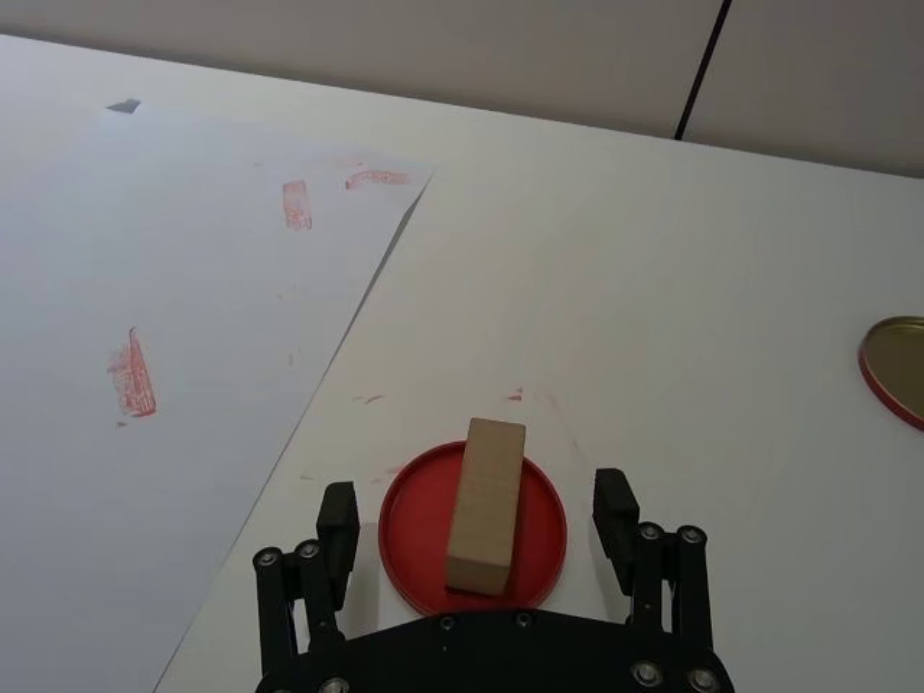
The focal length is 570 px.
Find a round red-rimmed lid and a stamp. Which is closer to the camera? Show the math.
Round red-rimmed lid: pixel (895, 368), depth ~ 24.6 cm
Stamp: pixel (485, 503), depth ~ 16.3 cm
Comparison: 16.3 < 24.6
Answer: stamp
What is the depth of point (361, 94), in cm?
37.6
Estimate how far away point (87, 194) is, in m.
0.30
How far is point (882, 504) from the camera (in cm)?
21.0
